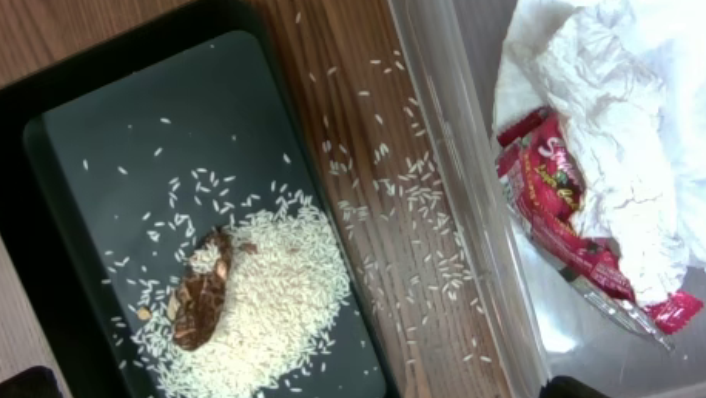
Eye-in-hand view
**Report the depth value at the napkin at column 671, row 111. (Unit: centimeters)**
Maybe 27.4 cm.

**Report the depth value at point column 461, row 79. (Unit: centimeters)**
Maybe 28.5 cm.

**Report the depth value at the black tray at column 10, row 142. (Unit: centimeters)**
Maybe 28.7 cm.

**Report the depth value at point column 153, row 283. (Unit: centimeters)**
Maybe 30.7 cm.

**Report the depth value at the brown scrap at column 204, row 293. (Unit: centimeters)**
Maybe 28.5 cm.

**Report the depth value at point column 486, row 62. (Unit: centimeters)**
Maybe 28.7 cm.

